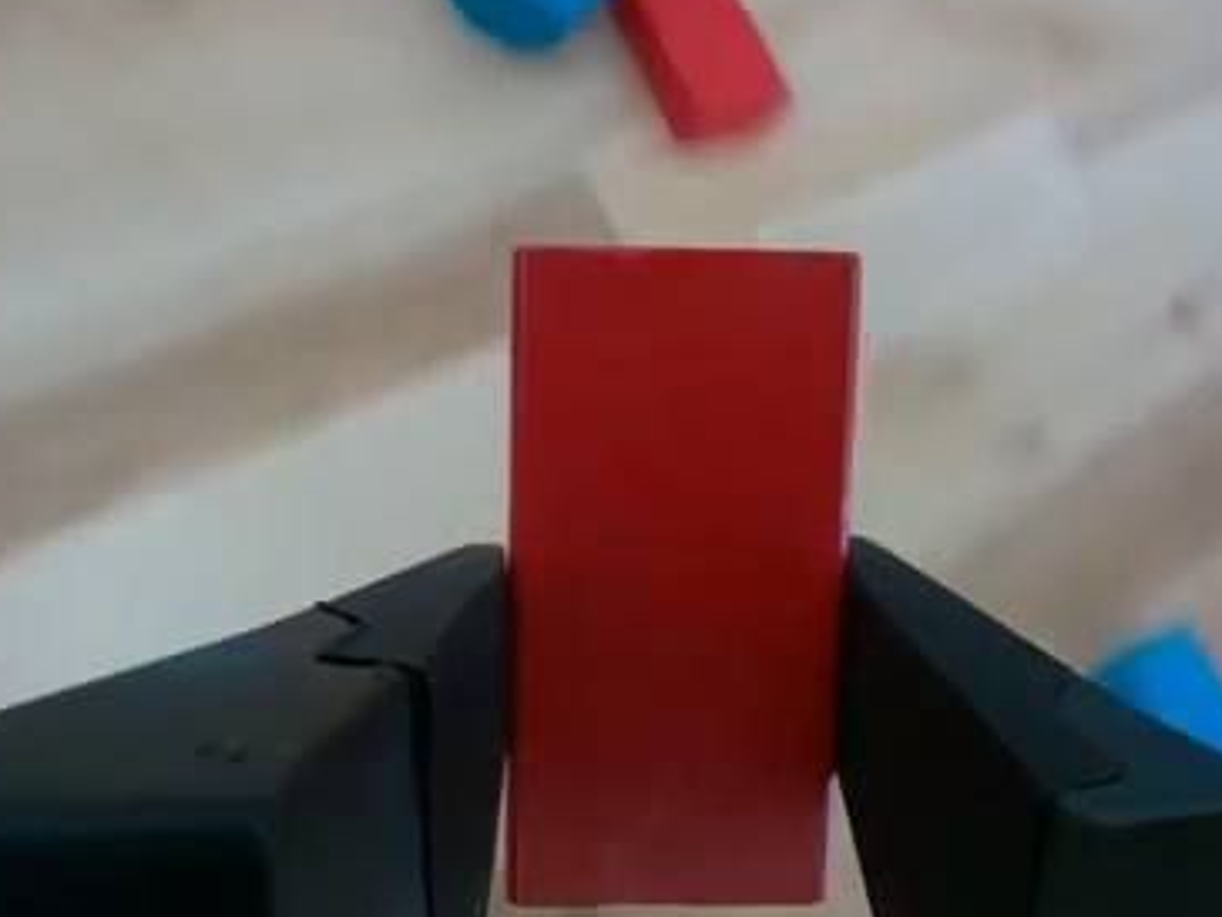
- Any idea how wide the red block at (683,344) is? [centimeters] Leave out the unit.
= 3.0
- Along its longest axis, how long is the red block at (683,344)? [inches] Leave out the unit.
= 2.4
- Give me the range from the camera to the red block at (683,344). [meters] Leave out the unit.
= 0.097
